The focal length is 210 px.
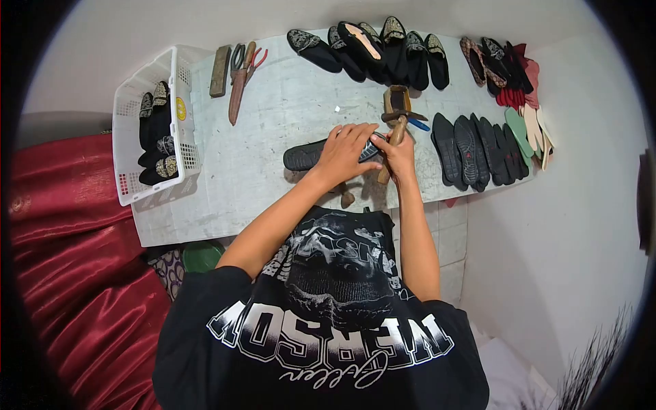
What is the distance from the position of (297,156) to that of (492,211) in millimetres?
1884

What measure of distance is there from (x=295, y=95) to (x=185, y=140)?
1.264ft

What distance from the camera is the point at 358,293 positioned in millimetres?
287

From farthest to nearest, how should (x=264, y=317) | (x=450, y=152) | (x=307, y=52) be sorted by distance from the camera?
1. (x=450, y=152)
2. (x=307, y=52)
3. (x=264, y=317)

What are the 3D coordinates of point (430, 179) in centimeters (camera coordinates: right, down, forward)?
(34.1, -8.1, 68.3)

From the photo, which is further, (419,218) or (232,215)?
(232,215)

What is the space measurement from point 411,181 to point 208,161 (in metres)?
0.633

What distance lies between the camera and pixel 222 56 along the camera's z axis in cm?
53.3

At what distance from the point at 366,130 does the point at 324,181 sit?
14.3 cm

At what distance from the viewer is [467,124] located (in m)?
0.633

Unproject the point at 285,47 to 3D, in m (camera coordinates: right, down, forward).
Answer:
(-0.167, -0.544, 0.576)

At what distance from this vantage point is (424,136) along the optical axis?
647 mm

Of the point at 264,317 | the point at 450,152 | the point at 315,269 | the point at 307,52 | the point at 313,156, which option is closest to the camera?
the point at 264,317

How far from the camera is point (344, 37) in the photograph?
20.92 inches

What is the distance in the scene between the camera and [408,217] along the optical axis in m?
0.412

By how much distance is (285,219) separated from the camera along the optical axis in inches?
15.15

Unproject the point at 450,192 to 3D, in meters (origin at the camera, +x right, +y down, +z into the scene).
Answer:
(0.436, -0.037, 0.694)

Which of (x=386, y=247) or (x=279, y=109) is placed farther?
(x=279, y=109)

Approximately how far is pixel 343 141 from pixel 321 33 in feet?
1.625

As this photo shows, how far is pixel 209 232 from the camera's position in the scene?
65.0 cm

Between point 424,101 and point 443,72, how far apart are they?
6.60 inches

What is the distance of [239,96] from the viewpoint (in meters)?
0.584

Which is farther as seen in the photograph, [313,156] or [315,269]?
[313,156]
